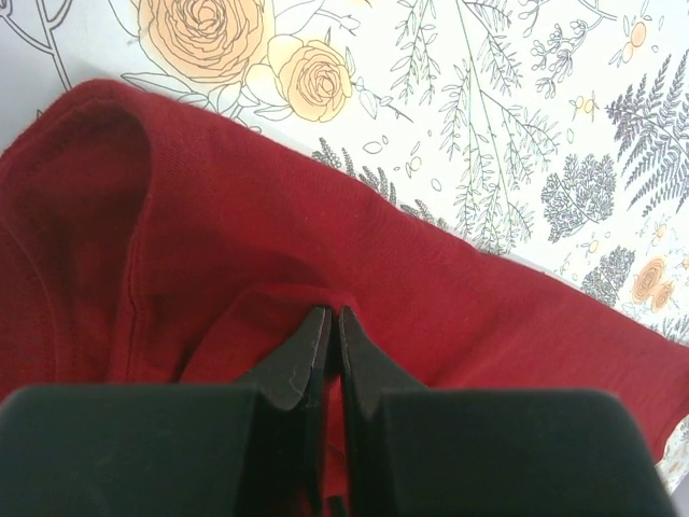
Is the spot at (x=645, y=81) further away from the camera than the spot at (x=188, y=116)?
Yep
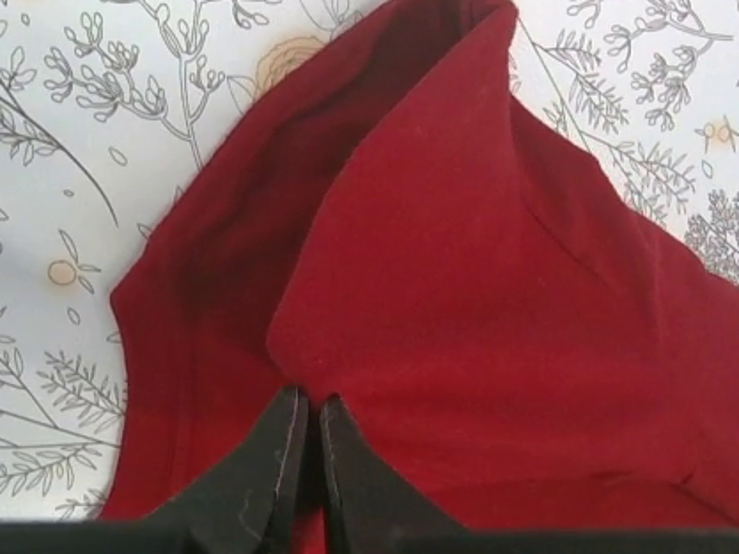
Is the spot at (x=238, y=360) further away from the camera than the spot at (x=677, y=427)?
Nope
